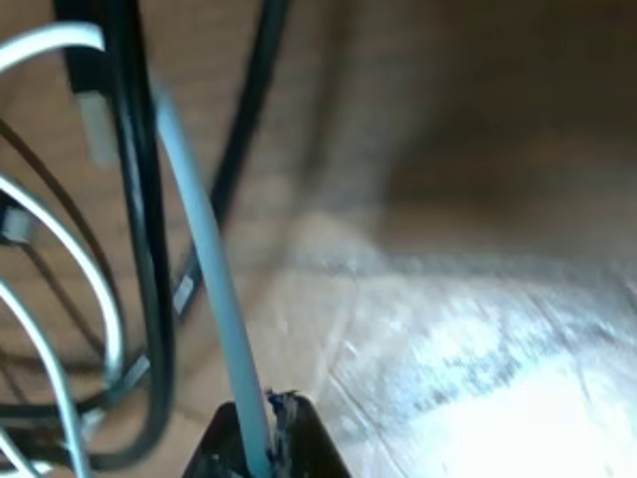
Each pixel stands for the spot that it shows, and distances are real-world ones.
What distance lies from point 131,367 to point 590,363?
0.094 meters

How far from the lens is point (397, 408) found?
0.139 meters

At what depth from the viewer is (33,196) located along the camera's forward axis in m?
0.151

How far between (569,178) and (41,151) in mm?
106

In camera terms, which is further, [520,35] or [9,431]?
[9,431]

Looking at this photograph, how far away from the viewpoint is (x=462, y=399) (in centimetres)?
13.4

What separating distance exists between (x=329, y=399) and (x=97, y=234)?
61 mm

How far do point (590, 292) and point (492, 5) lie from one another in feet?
0.165

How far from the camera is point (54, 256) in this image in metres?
0.155

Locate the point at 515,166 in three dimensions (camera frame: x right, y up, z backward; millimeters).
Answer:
(32, 12, -120)

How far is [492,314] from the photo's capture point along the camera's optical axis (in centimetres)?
12.8

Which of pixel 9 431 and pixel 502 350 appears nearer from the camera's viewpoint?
pixel 502 350

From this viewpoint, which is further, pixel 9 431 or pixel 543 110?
pixel 9 431

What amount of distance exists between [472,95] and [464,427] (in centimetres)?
6.2

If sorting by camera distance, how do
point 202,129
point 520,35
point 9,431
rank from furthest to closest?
point 9,431, point 202,129, point 520,35

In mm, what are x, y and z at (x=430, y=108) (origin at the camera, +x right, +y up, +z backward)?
(19, 22, -121)

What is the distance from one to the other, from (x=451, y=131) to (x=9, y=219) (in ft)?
0.325

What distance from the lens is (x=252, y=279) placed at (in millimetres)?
141

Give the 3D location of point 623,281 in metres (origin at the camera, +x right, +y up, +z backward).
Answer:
(0.050, -0.007, -0.120)

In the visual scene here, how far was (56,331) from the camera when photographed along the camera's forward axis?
161mm

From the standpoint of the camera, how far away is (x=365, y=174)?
0.128 meters

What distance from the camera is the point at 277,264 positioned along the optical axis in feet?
0.453

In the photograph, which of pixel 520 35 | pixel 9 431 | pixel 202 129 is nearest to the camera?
pixel 520 35
